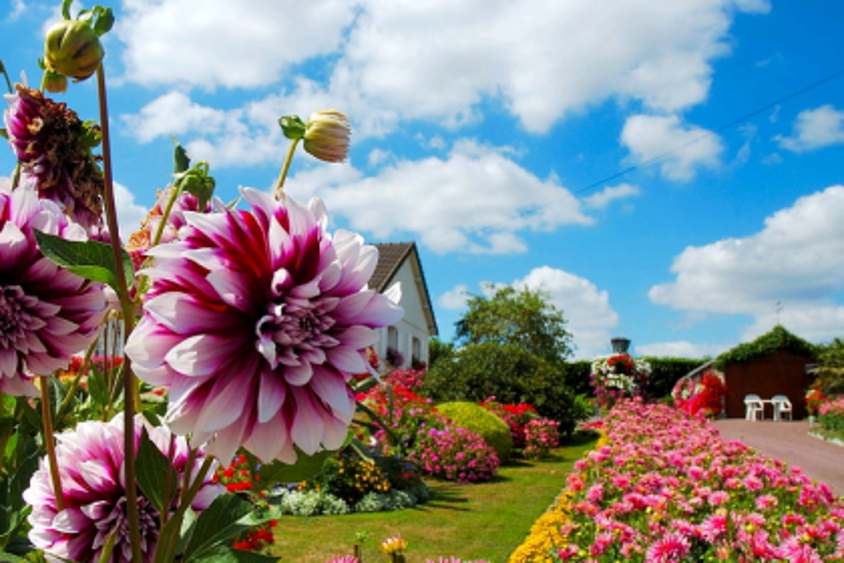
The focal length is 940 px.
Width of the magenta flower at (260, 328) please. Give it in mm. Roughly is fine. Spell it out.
one hundred fifty-two millimetres

